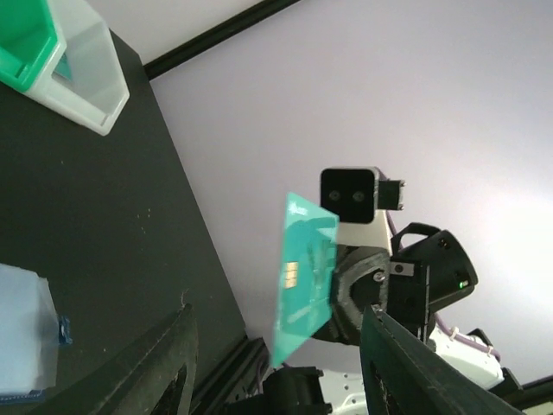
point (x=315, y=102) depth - 80.7 cm.
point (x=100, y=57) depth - 48.5 cm.
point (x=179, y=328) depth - 7.9 cm.
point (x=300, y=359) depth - 77.2 cm.
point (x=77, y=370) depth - 30.6 cm.
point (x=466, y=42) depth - 75.3 cm.
